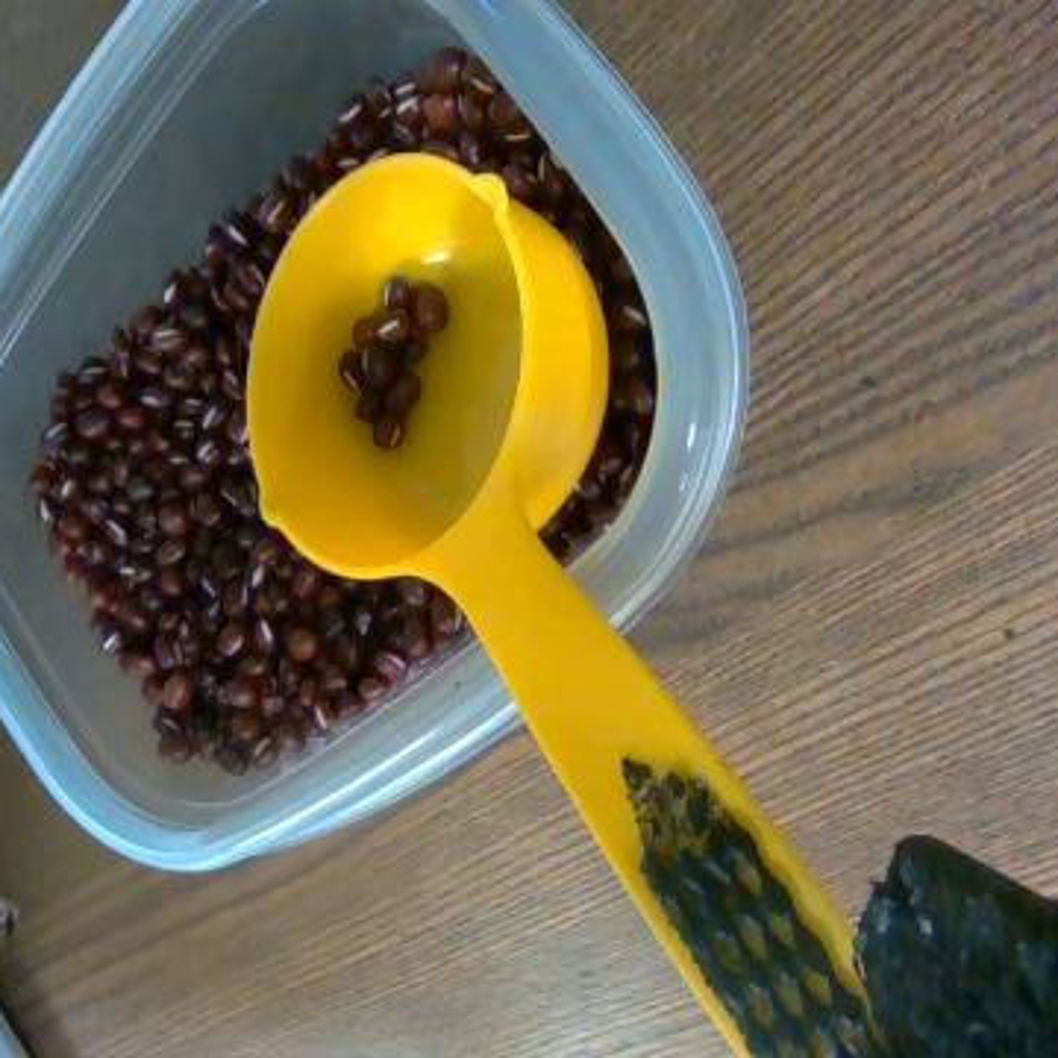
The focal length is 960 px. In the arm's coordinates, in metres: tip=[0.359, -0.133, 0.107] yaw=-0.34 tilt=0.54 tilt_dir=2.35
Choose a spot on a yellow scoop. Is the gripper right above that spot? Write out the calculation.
Yellow scoop: pixel (433, 498)
Going straight down, the gripper lands at: (553, 756)
Gap right in the image: about -0.040 m
Gap up in the image: about 0.024 m
Image right, in the arm's axes = (cos(yaw), sin(yaw)) = (cos(-0.34), sin(-0.34)) = (0.943, -0.333)
Image up, in the arm's axes = (-sin(yaw), cos(yaw)) = (0.333, 0.943)
Move = gap right * image right + gap up * image up = -0.040 * (0.943, -0.333) + 0.024 * (0.333, 0.943) = (-0.030, 0.036) m
Goal = tip + move = (0.359, -0.133) + (-0.030, 0.036) = (0.329, -0.097) m
Distance to move = sqrt((-0.030)^2 + 0.036^2) = 0.047 m
Lined up (within 0.02 m)? 0.047 >= 0.02, so no
